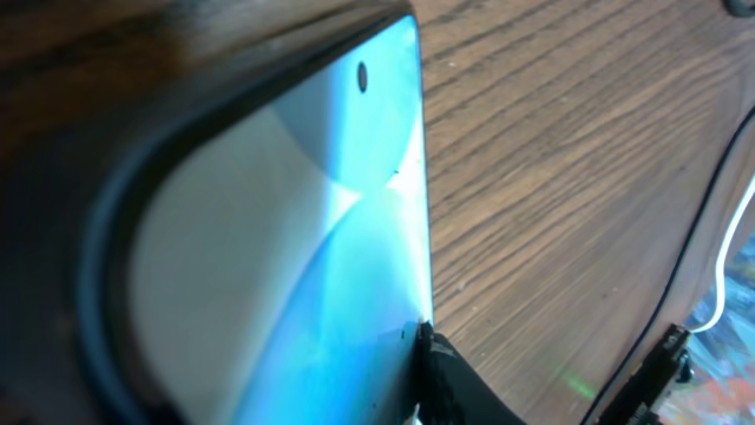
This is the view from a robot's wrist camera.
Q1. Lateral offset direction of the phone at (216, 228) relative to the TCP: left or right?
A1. left

